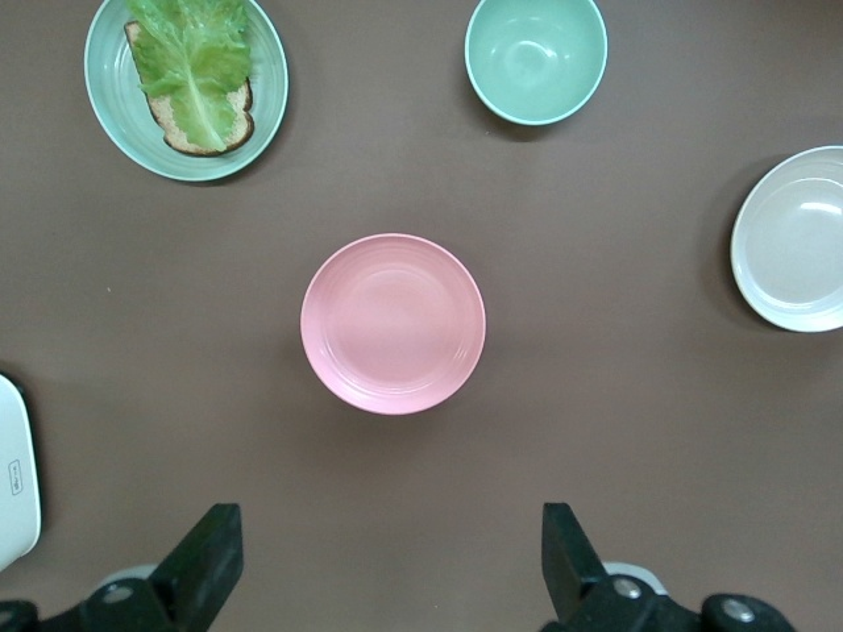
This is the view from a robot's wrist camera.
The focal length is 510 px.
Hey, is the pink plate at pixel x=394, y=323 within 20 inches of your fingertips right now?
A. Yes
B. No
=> A. Yes
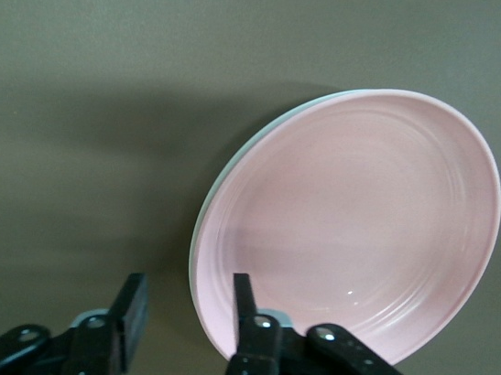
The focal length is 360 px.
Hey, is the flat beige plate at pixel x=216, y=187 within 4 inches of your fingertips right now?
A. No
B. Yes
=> B. Yes
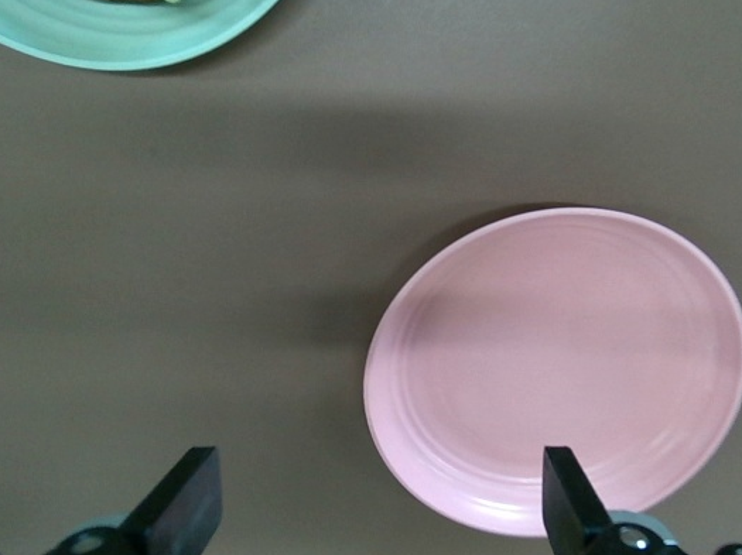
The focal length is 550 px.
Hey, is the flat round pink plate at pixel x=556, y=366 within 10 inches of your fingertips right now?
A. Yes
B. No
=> A. Yes
